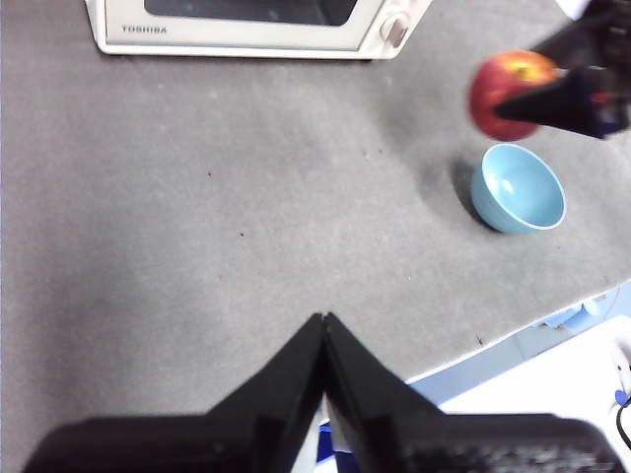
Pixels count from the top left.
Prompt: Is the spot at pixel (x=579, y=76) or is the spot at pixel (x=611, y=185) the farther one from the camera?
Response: the spot at pixel (x=611, y=185)

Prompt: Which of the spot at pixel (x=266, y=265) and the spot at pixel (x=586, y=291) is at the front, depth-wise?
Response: the spot at pixel (x=266, y=265)

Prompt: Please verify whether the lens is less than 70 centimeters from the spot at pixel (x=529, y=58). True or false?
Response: true

